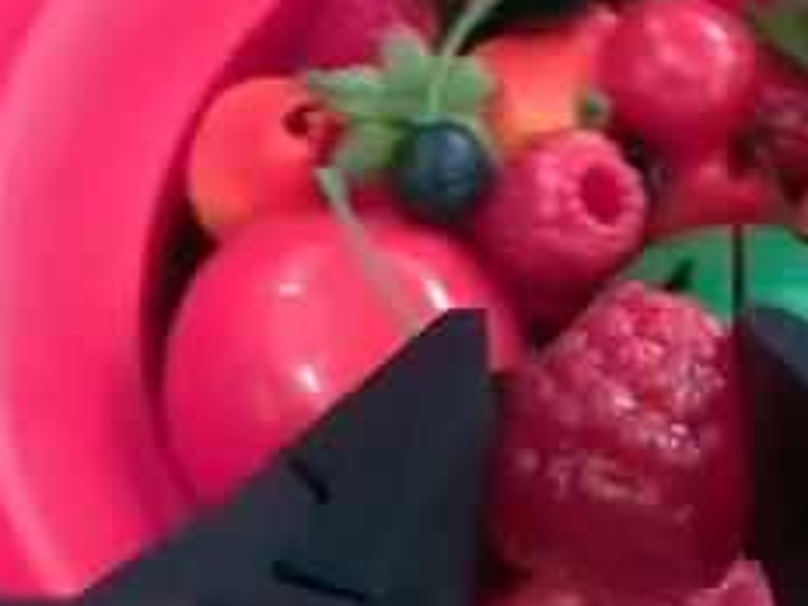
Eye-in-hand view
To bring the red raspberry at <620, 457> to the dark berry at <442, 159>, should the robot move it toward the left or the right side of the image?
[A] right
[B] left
[B] left
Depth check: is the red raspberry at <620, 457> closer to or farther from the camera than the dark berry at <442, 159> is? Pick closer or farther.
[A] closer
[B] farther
[A] closer
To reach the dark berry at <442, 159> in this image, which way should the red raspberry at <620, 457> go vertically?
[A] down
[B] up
[B] up
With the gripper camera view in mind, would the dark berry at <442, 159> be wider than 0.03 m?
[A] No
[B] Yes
[A] No
